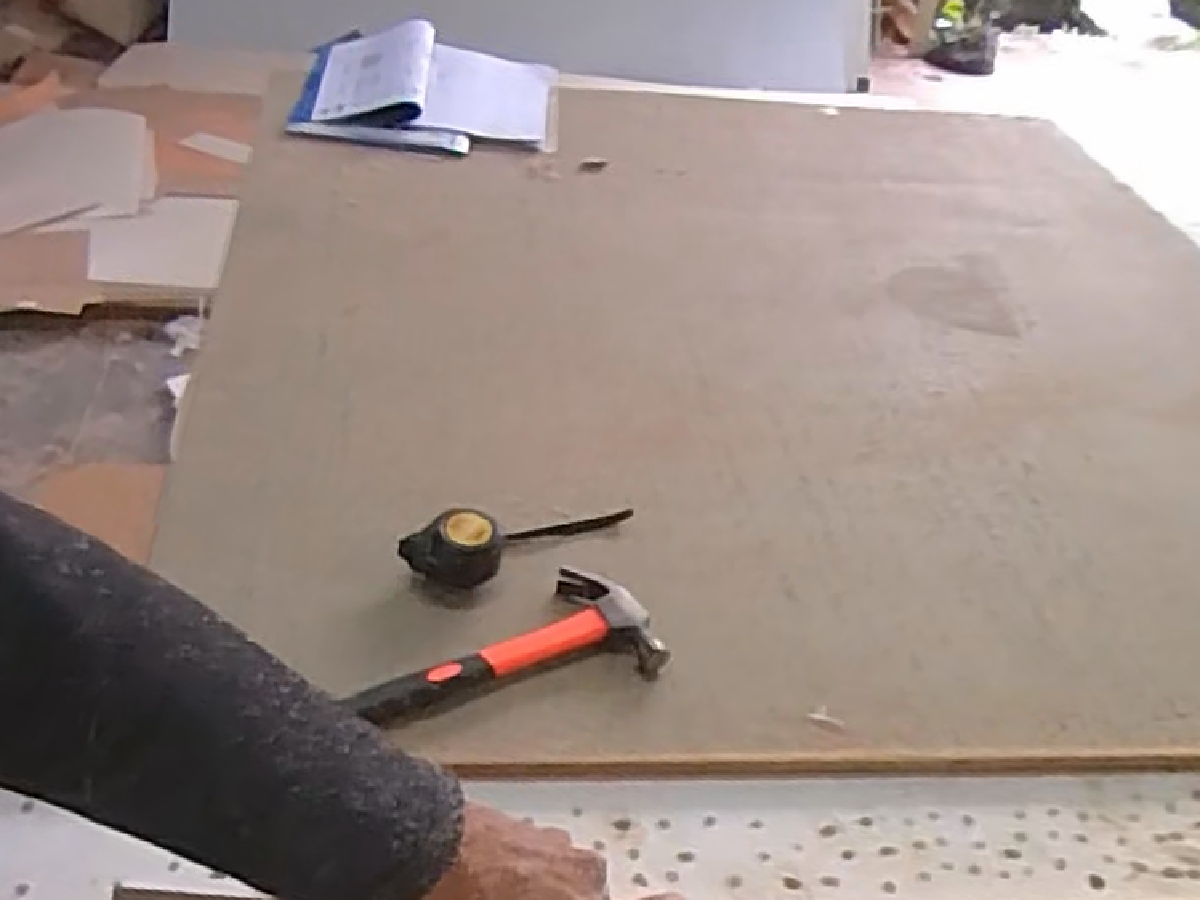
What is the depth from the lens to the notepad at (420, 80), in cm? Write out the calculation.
Edges: (306, 71), (554, 102)
True size parallel to the image plane: about 35.8 cm
Size in pixels = sqrt((554 - 306)^2 + (102 - 71)^2) = 250 px
Focal length: about 1090 px
Depth = focal length * true size / size in pixels = 1090 * 35.8 / 250 = 156.1 cm
